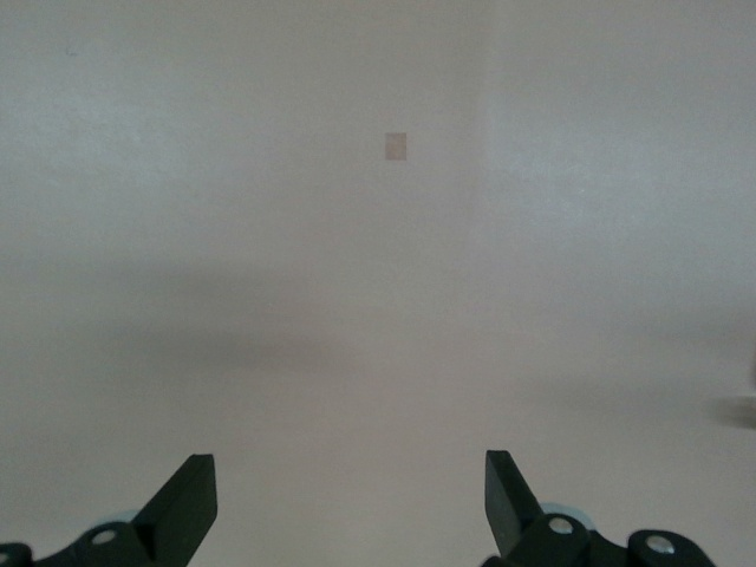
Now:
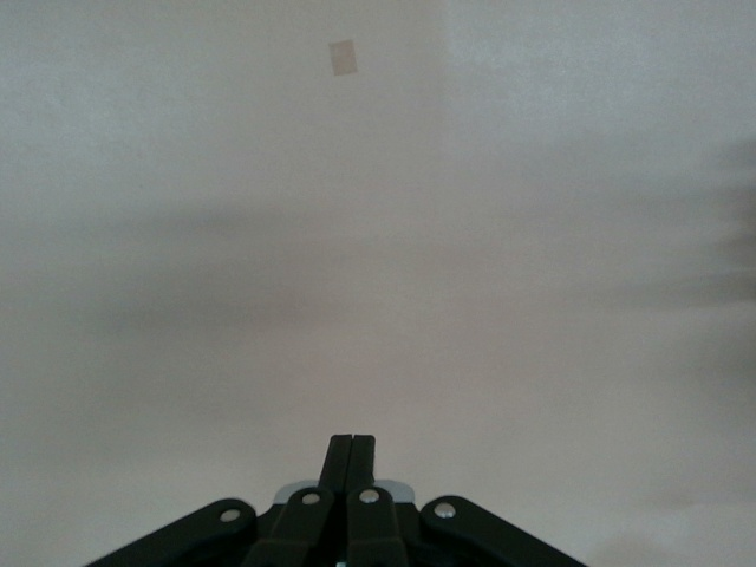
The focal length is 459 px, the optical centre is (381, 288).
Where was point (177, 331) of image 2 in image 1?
[188, 363]
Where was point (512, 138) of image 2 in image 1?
[531, 239]
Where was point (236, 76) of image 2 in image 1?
[300, 144]
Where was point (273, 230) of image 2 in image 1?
[302, 283]
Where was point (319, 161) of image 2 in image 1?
[357, 229]
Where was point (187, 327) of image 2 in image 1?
[198, 361]
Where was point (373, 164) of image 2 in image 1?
[405, 240]
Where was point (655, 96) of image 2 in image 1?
[658, 224]
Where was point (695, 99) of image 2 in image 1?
[692, 233]
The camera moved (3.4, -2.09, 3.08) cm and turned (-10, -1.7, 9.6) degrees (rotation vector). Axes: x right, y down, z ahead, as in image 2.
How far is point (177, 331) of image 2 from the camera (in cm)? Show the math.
Same point in image 1: (188, 363)
Lens distortion: small
Corrected for the turn = (188, 363) rotated by (10, 1.7, -9.6) degrees = (215, 311)
Shift in x = 215 - 177 = 38 px
Pixels from centre = 215 - 381 = -166 px
Depth = (focal length × move right - pixels from centre × move ahead) / shift = (459 × 3.4 - (-166) × 3.08) / 38 = (1560.6 - (-511.28)) / 38 = 2071.88 / 38 = 54.5 cm
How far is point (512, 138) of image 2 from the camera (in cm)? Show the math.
Same point in image 1: (531, 239)
Lens distortion: small
Corrected for the turn = (531, 239) rotated by (10, 1.7, -9.6) degrees = (535, 128)
Shift in x = 535 - 512 = 23 px
Pixels from centre = 535 - 381 = 154 px
Depth = (focal length × move right - pixels from centre × move ahead) / shift = (459 × 3.4 - 154 × 3.08) / 23 = (1560.6 - 474.32) / 23 = 1086.28 / 23 = 47.2 cm
